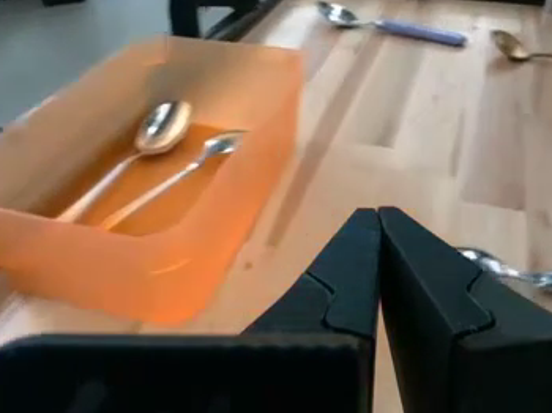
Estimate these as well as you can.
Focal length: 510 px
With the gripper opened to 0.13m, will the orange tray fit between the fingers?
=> nope
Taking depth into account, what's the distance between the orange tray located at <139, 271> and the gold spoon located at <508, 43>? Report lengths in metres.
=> 0.393m
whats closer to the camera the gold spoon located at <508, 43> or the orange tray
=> the orange tray
